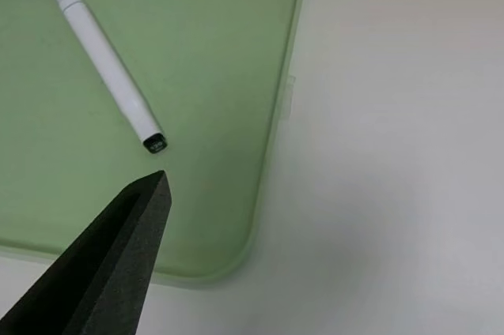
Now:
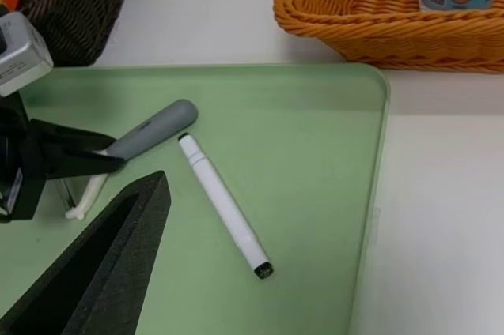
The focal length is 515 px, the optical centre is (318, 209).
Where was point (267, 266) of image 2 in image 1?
[159, 138]
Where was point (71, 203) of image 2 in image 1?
out of view
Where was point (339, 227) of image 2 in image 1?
[245, 96]
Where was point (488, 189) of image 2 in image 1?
[418, 61]
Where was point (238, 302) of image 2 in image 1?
[123, 179]
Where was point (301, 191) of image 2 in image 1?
[202, 51]
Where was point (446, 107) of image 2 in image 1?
out of view
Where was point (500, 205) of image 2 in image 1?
[429, 80]
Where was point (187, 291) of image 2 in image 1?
[60, 166]
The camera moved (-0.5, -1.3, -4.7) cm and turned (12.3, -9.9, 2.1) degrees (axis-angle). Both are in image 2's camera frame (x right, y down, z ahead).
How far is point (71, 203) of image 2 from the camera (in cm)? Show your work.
Same point in image 1: out of view, so can't triangulate
Estimated depth ≈ 44.9 cm
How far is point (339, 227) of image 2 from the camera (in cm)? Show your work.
Same point in image 1: (245, 96)
Lens distortion: small
With the camera's turn undone = (245, 96) rotated by (-12.3, 9.9, -2.1) degrees = (333, 210)
Shift in y = 210 − 227 = -17 px
Pixels from centre = 210 − 209 = 1 px
Depth = (focal length × move down − pixels from centre × move ahead) ÷ shift = (515 × (-1.3) − 1 × (-4.7)) ÷ (-17) = (-669.5 − (-4.7)) ÷ (-17) = -664.8 ÷ (-17) = 39.1 cm
